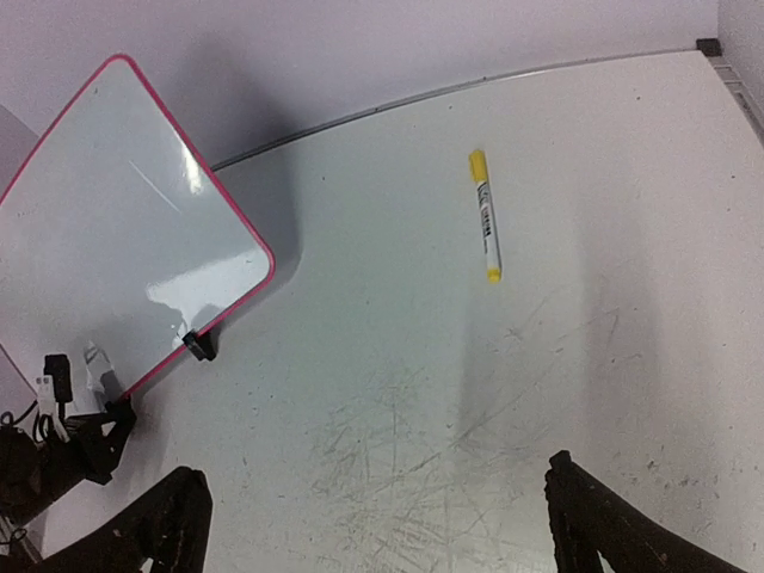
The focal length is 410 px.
Prompt: Poking the whiteboard seen at (121, 228) so it moves away from the image's vertical centre line: left or right side?
A. left
B. right
Response: B.

Prompt: If a tag for the gripper must sit beside it facing away from the yellow marker seen at (486, 215), should it go on the gripper's right or left side?
A. right
B. left
Response: B.

Prompt: With respect to the yellow marker seen at (486, 215), does a leftward slide of the gripper in the camera image move it away from it or toward it?
A. toward it
B. away from it
Response: B.

